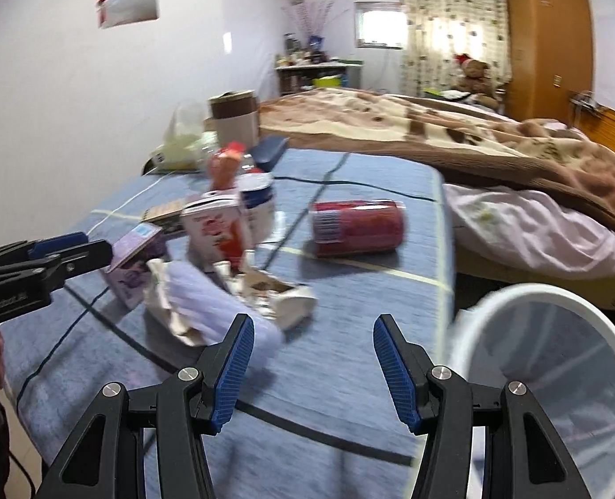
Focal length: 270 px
> Please compare the point at <483, 241> and the point at <153, 452> and say which is nearer to the camera.
A: the point at <483, 241>
B: the point at <153, 452>
B
> What is the distance between the point at <303, 37> and the point at <153, 452>, measured point to point?
A: 7836 mm
B: 3082 mm
C: 4914 mm
D: 1933 mm
B
> Depth reading at the point at <201, 371>?
A: 76 mm
B: 337 mm
C: 711 mm
D: 160 mm
A
> What depth would a depth sensor at the camera report for the point at <459, 270>?
A: 1187 mm
B: 249 mm
C: 544 mm
C
> The point at <123, 211> vs the point at <303, 37>, which is nearer the lens?
A: the point at <123, 211>
B: the point at <303, 37>
A
